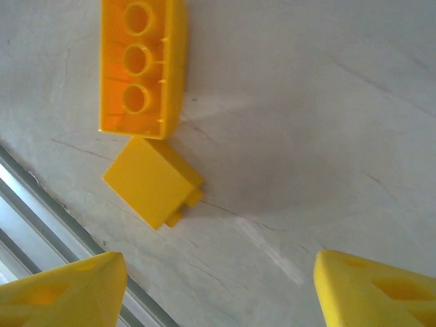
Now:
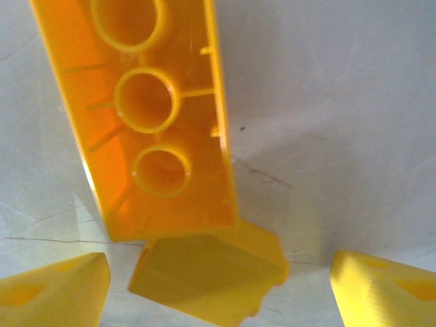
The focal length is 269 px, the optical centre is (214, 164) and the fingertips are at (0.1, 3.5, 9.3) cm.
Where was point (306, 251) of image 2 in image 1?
[222, 198]
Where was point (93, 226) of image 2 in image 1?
[97, 143]
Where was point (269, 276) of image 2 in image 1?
[181, 190]
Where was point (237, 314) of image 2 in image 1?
[159, 216]
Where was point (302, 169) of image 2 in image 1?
[225, 134]
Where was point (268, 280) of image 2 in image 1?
[180, 193]
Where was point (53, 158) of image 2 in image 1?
[91, 95]
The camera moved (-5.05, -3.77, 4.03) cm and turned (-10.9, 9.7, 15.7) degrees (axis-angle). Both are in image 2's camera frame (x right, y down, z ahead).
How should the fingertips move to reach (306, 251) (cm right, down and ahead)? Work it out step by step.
Same point in image 1: (222, 198)
Lens distortion: small
Without the rotation = (222, 198) rotated by (10.9, -9.7, -15.7) degrees = (179, 150)
Shift in x = 179 − 306 = -127 px
Pixels from centre = 179 − 214 = -35 px
Depth = (focal length × move right − pixels from centre × move ahead) / shift = (269 × (-5.05) − (-35) × 4.03) / (-127) = (-1358.45 − (-141.05)) / (-127) = -1217.4 / (-127) = 9.6 cm
Right of the camera = (x − centre x) × depth / focal length = (306 − 214) × 9.6 / 269 = 3.3 cm
Down from the camera = (y − centre y) × depth / focal length = (251 − 164) × 9.6 / 269 = 3.1 cm
Offset = (right, down, depth) − fingertips = (3.3, 3.1, 9.6) − (0.1, 3.5, 9.3) = (3.2, -0.4, 0.3) cm
Would closing now pinch that exact spot? maybe
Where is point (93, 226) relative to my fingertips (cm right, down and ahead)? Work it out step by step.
Same point in image 1: (97, 143)
Lens distortion: small
Without the rotation = (97, 143) rotated by (10.9, -9.7, -15.7) degrees = (26, 130)
Shift in y = 130 − 226 = -96 px
Pixels from centre = 130 − 164 = -34 px
Depth = (focal length × move down − pixels from centre × move ahead) / shift = (269 × (-3.77) − (-34) × 4.03) / (-96) = (-1014.13 − (-137.02)) / (-96) = -877.11 / (-96) = 9.1 cm
Right of the camera = (x − centre x) × depth / focal length = (93 − 214) × 9.1 / 269 = -4.1 cm
Down from the camera = (y − centre y) × depth / focal length = (226 − 164) × 9.1 / 269 = 2.1 cm
Offset = (right, down, depth) − fingertips = (-4.1, 2.1, 9.1) − (0.1, 3.5, 9.3) = (-4.2, -1.4, -0.2) cm
Would closing now pinch that exact spot? maybe
